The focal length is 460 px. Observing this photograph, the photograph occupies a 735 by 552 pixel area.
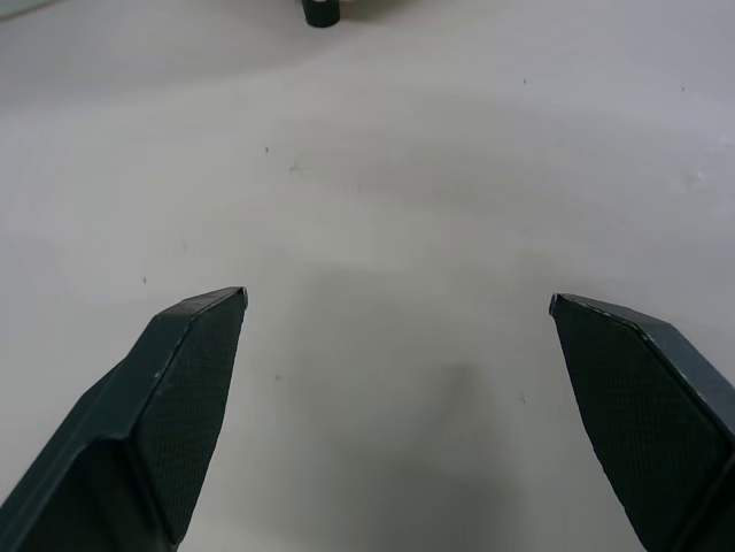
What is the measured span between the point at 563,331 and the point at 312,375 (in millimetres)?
64

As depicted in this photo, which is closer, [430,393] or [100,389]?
[100,389]

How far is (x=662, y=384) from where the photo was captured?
6.5 cm

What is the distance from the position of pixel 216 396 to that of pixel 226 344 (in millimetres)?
11

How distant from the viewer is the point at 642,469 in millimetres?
68

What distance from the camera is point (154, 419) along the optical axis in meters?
0.060

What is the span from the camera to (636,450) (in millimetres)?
69

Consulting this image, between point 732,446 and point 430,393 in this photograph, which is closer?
point 732,446

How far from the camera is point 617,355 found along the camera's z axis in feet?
0.250

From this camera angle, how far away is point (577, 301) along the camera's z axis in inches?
3.69

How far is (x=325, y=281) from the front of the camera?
0.142 m

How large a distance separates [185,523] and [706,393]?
77 millimetres

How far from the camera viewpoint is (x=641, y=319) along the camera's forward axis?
0.255ft

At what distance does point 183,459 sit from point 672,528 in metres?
0.071

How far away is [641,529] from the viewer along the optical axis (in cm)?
7.0

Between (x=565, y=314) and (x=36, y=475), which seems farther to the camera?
(x=565, y=314)

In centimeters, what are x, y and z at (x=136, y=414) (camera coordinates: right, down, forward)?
(-2.9, 1.7, 5.7)

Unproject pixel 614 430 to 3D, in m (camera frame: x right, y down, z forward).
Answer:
(0.041, 0.025, 0.074)

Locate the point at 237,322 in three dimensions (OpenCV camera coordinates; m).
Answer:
(-0.027, 0.009, 0.096)
